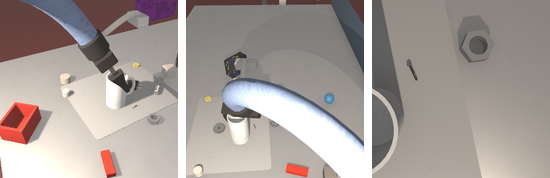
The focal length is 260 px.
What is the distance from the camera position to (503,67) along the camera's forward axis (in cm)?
30.5

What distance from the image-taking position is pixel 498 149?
30.1 cm

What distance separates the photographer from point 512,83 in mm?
307

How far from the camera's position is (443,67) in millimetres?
291

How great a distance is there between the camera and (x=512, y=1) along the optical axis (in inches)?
12.17

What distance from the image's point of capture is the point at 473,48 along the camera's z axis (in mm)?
299

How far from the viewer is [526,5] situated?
0.31m
